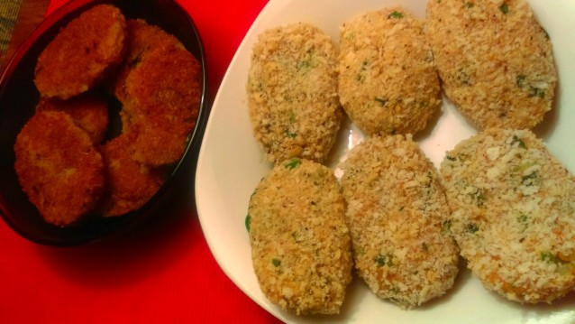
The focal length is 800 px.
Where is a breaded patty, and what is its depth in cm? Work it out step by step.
Position in the image: (397, 220)
Opposite edges: (376, 137), (421, 303)
Apparent size = √((421 - 376)² + (303 - 137)²) = 172 px
Actual size ≈ 8.3 cm
Distance = focal length · actual size / apparent size = 800 · 8.3 / 172 = 38.6 cm
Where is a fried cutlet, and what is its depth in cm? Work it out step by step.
Position in the image: (59, 167)
Opposite edges: (40, 112), (77, 220)
Apparent size = √((77 - 40)² + (220 - 112)²) = 114 px
Actual size ≈ 6.6 cm
Distance = focal length · actual size / apparent size = 800 · 6.6 / 114 = 46.3 cm
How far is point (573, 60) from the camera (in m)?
0.381
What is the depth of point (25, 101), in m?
0.495
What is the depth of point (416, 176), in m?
0.390
